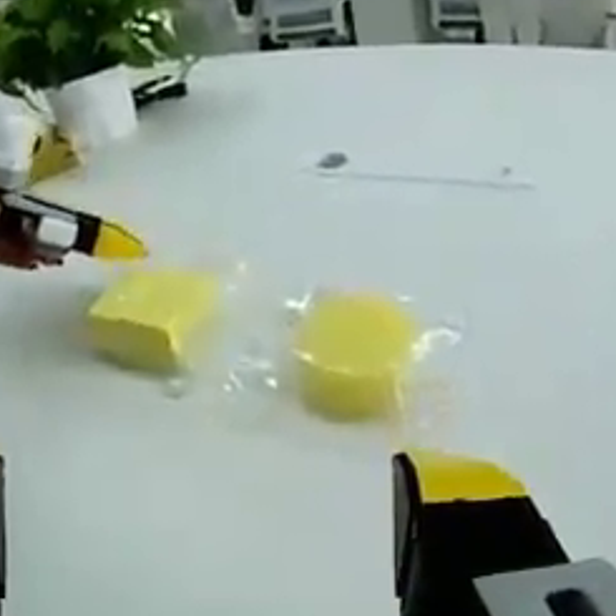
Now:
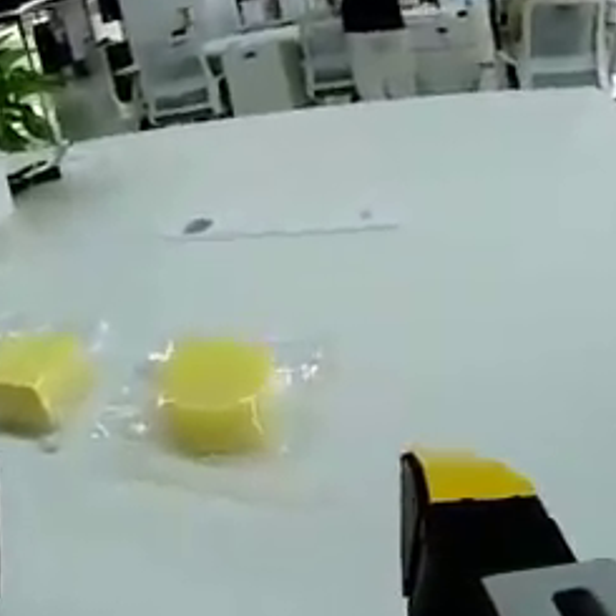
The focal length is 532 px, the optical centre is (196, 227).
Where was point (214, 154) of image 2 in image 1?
[345, 85]
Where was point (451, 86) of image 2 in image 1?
[577, 37]
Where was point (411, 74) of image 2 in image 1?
[537, 17]
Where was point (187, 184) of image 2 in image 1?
[318, 114]
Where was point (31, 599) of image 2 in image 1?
[136, 549]
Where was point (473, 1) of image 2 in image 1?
out of view
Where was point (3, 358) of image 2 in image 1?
[134, 292]
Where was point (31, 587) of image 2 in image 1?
[137, 537]
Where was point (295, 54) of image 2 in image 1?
out of view
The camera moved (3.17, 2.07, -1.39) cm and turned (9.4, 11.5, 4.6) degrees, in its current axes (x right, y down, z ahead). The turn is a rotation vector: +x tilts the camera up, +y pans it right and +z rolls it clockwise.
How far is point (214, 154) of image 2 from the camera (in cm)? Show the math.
In image 1: (345, 85)
Lens distortion: too large to triangulate
Depth by eye ~ 96.9 cm
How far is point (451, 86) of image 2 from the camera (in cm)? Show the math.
In image 1: (577, 37)
Lens distortion: too large to triangulate
Depth by eye ~ 278.4 cm
